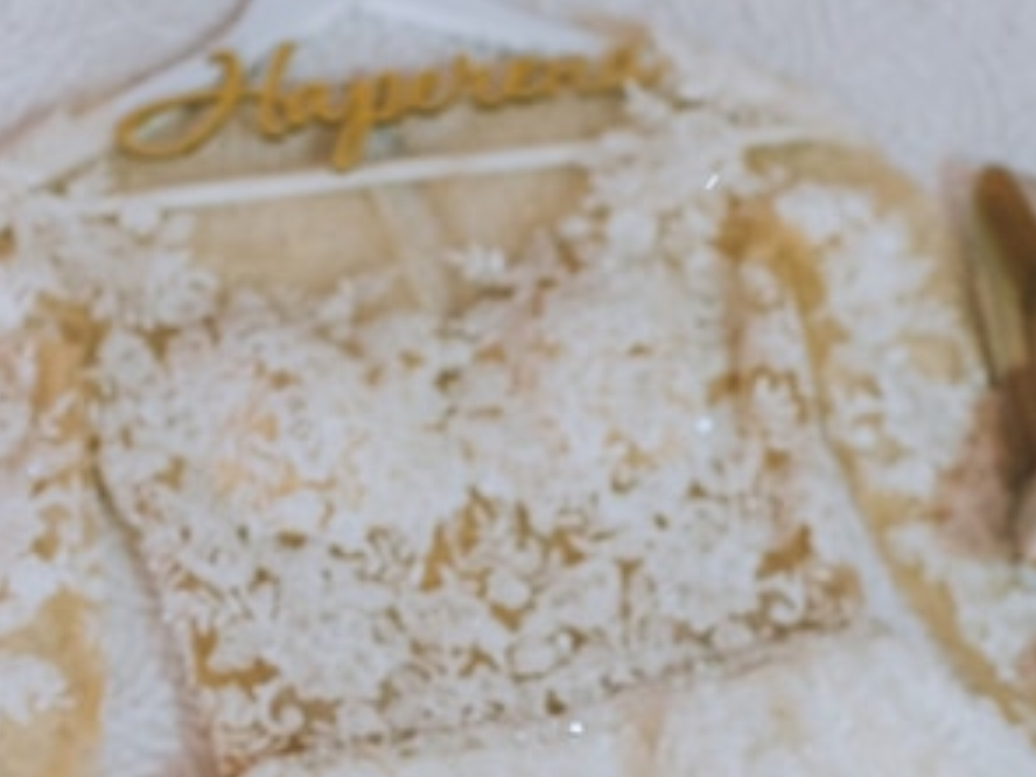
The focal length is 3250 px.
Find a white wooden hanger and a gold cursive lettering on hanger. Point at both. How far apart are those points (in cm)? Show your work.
White wooden hanger: at (299, 19), depth ≈ 158.3 cm
Gold cursive lettering on hanger: at (369, 99), depth ≈ 154.8 cm
Gap in the image plane ≈ 5.8 cm
Depth gap = 158.3 - 154.8 = 3.5 cm
Distance = √(gap in the image plane² + depth gap²) = √(5.8² + 3.5²) = 6.8 cm
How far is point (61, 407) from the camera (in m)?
1.466
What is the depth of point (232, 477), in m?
1.439
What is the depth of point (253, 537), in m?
1.447
